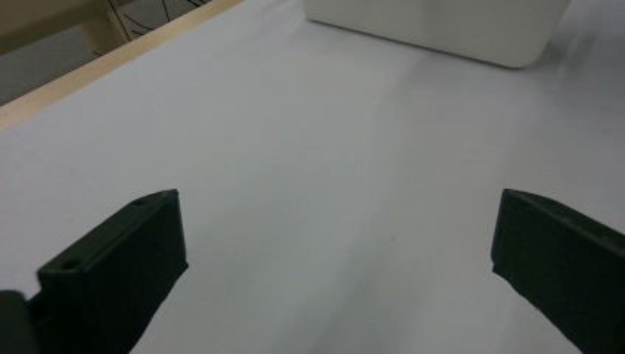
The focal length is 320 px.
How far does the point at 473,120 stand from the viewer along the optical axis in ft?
0.873

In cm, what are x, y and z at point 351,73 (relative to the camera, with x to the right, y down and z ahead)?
(3.9, -10.6, 32.4)

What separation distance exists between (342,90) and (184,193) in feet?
0.559

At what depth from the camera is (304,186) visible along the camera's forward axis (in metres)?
0.231

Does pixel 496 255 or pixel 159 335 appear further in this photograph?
pixel 159 335

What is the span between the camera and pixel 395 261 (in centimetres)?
18.9

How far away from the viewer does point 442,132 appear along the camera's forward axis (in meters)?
0.259

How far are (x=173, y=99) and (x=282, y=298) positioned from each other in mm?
228

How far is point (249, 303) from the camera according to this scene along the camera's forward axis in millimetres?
178

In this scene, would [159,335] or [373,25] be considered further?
[373,25]

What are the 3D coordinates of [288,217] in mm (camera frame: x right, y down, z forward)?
(-16, 27, 215)

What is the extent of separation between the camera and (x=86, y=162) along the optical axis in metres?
0.257

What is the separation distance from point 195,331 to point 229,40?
1.083 ft

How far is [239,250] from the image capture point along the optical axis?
0.201 meters

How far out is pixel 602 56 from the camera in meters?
0.314

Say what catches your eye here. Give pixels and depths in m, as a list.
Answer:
- bin (442, 30): 0.313 m

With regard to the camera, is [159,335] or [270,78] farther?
[270,78]

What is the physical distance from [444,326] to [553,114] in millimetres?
211
